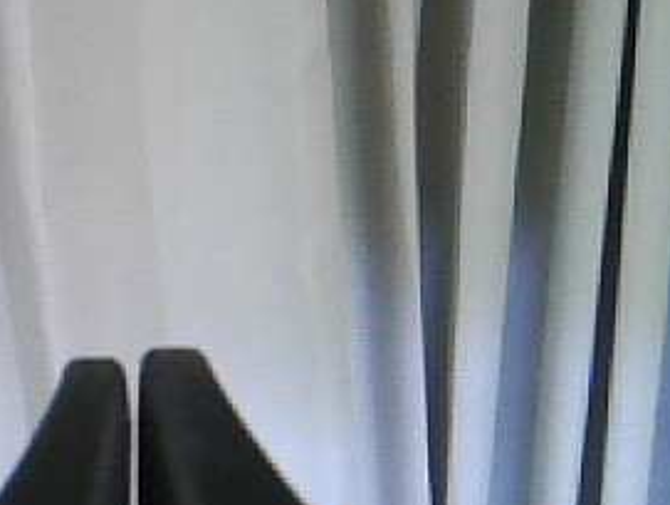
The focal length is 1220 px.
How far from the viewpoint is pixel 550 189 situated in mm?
1107

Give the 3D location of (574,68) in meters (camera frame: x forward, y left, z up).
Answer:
(1.044, -0.193, 0.152)

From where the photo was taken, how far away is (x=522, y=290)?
3.759ft

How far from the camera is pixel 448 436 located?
1.145 meters

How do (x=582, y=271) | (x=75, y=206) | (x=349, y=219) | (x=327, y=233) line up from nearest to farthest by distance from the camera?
(x=75, y=206), (x=327, y=233), (x=349, y=219), (x=582, y=271)

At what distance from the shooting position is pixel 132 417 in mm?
106

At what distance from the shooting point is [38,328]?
2.876ft

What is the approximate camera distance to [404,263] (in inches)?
41.79

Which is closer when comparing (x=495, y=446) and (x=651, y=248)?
(x=651, y=248)

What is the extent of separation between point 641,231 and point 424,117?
0.669 feet

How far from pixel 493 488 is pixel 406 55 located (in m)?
0.443

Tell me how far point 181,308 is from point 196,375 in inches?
33.10

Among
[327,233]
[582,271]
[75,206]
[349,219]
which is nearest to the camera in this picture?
[75,206]

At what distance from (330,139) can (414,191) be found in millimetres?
135

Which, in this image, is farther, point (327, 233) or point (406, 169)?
point (406, 169)

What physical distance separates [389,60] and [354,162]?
0.087 m

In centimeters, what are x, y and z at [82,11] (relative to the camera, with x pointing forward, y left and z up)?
(84.2, 17.5, 16.9)

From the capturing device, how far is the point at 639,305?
3.660 ft

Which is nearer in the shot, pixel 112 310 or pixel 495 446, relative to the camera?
pixel 112 310

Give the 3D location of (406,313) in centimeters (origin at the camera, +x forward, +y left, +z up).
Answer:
(108.1, -5.9, -5.1)

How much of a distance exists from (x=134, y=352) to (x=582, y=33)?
44.2cm

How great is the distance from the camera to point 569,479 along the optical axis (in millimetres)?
1194

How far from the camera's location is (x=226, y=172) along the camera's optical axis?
0.920 metres
